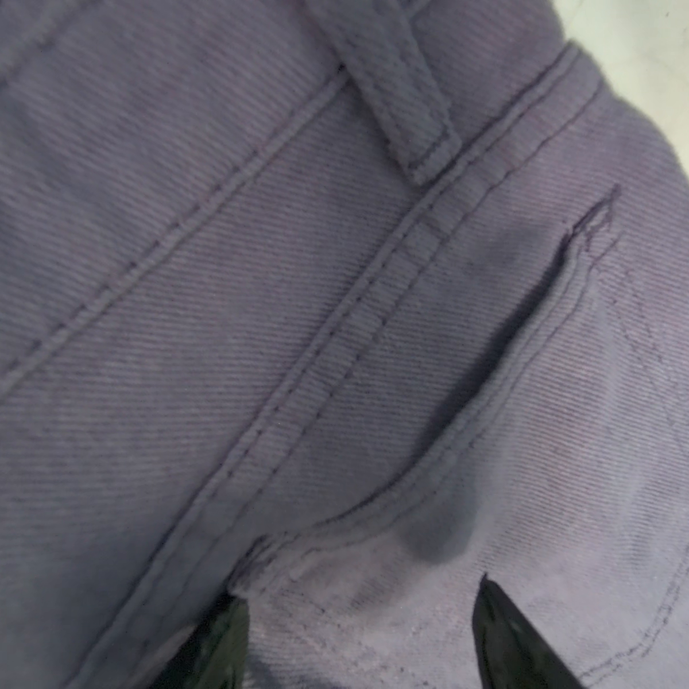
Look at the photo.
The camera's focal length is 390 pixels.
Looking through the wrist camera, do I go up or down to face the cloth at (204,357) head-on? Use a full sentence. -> The gripper, to aim squarely at the cloth, must move in the image up.
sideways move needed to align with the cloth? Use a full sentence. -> Seen from the wrist camera, the cloth is offset from the fingertips by 3.3 cm left.
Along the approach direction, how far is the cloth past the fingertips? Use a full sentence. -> Counting only the direction the gripper points, the cloth is ahead of the jaw tips by 0.8 cm.
